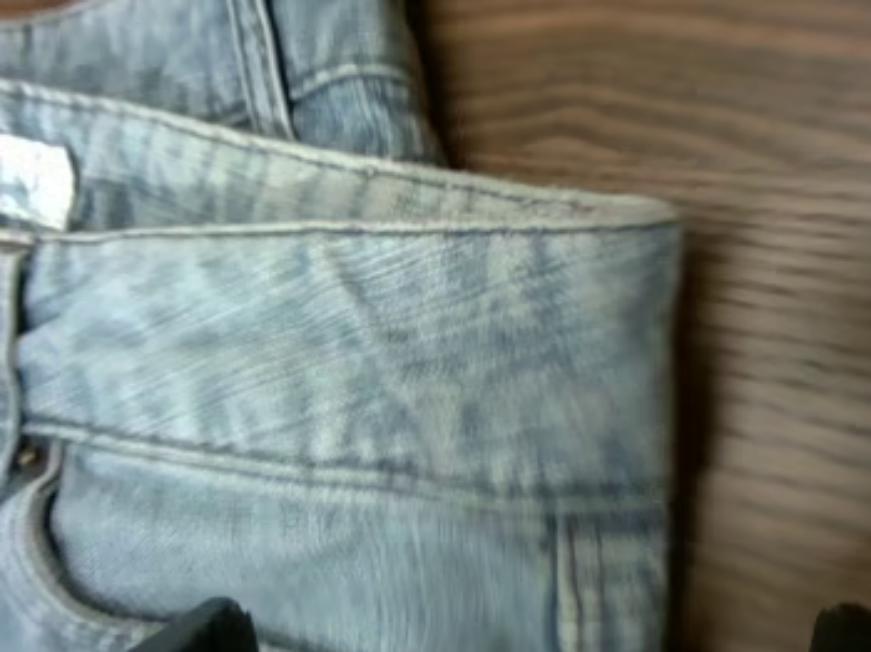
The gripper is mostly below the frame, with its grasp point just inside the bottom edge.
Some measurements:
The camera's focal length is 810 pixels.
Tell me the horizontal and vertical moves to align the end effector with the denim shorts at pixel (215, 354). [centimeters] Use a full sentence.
Getting the TCP in line with the denim shorts takes 6 cm left and 1 cm up.
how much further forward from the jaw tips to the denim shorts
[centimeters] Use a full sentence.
Moving straight along its axis, the tool tip reaches the level of the denim shorts after 6 cm.
